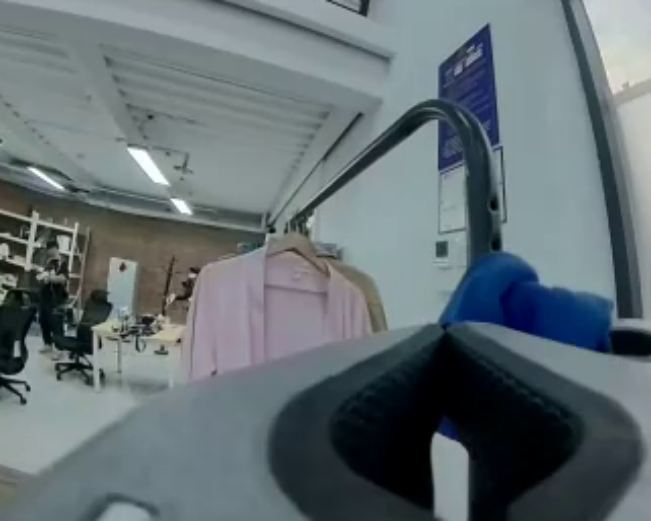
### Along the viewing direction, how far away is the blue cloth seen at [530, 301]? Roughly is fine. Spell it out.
fourteen centimetres

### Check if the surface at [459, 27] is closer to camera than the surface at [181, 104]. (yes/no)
yes

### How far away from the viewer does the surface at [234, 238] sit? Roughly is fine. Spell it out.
five hundred eighty-six centimetres

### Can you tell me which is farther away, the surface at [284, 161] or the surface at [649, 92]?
the surface at [284, 161]

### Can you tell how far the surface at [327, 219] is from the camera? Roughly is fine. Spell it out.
two hundred fifty-three centimetres

